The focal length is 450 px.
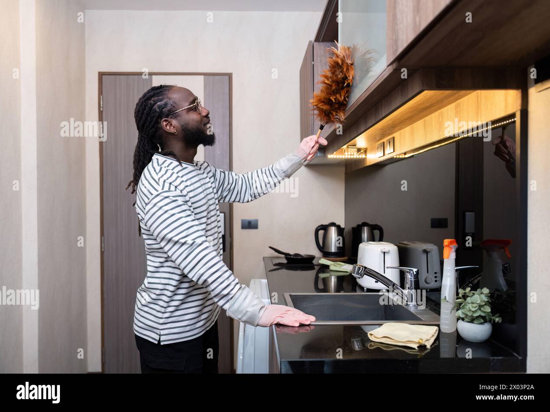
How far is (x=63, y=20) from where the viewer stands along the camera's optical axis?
2.55m

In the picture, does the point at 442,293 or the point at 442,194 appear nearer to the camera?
the point at 442,293

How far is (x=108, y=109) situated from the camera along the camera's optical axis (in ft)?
9.45

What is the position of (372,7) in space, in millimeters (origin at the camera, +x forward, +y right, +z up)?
(1255, 273, 560)

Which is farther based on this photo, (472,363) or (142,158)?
(142,158)

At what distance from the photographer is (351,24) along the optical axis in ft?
4.99

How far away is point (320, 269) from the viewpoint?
2.50 metres

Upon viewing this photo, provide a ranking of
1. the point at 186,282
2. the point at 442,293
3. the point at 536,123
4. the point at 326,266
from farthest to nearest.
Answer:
1. the point at 326,266
2. the point at 186,282
3. the point at 442,293
4. the point at 536,123

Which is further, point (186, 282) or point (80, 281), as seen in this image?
point (80, 281)

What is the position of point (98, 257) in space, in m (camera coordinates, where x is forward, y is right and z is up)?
(2.90, -1.15, -0.33)

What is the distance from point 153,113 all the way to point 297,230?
1.61 meters

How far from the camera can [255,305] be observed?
1247mm

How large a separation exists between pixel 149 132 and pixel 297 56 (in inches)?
64.9

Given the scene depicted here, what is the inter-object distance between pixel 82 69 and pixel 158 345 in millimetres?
2089

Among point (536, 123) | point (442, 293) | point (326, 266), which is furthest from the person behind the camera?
point (326, 266)

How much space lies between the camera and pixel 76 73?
273 centimetres

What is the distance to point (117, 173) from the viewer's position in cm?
289

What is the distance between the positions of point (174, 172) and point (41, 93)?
1286 mm

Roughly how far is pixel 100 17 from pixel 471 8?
2.77 metres

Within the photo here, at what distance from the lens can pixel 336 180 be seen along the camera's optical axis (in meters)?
3.02

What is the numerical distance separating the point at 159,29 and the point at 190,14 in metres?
0.23

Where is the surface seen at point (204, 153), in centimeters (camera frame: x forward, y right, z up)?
(289, -46, 34)

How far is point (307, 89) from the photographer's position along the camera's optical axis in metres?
2.43
